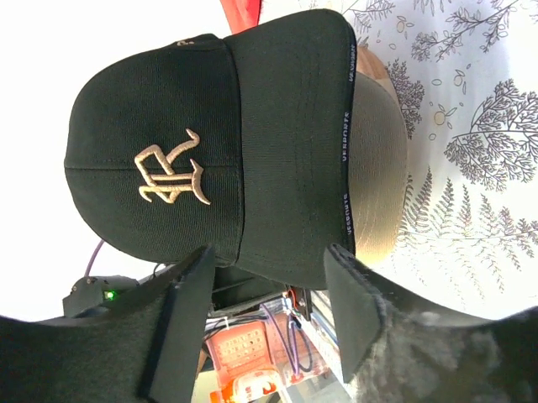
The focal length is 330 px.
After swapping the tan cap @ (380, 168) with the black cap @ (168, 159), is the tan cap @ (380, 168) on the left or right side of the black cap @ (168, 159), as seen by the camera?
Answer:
left
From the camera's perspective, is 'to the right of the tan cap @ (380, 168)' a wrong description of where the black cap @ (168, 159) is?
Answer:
yes
